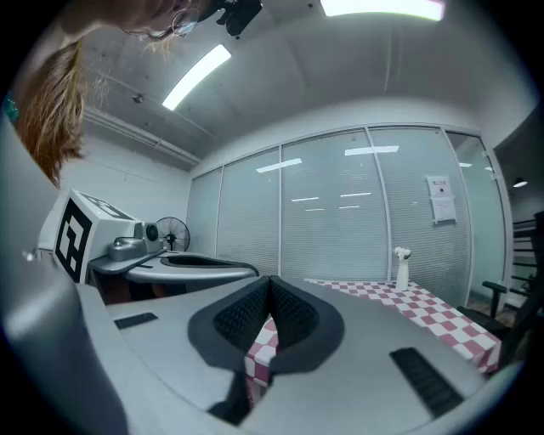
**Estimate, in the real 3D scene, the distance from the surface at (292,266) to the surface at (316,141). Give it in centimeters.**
145 cm

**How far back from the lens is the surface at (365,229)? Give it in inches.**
40 in

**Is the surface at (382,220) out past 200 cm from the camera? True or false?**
false

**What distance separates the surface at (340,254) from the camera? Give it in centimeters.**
110 cm

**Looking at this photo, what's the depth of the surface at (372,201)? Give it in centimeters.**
101 cm

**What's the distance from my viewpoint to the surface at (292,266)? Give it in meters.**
1.29 m

